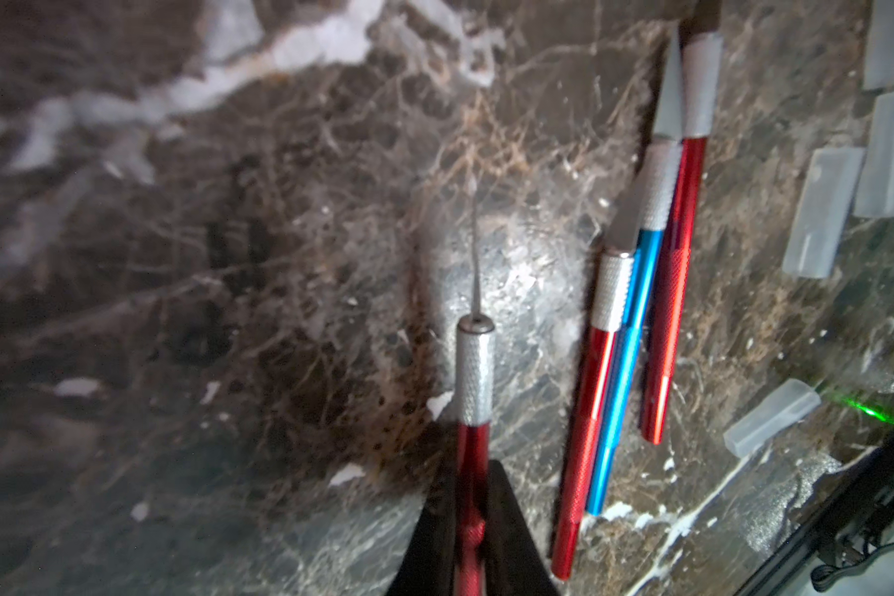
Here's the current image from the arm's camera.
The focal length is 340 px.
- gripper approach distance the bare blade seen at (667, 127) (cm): 3.1
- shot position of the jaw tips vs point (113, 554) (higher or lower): higher
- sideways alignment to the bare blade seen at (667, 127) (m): right: 0.051
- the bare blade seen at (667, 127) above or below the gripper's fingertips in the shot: above
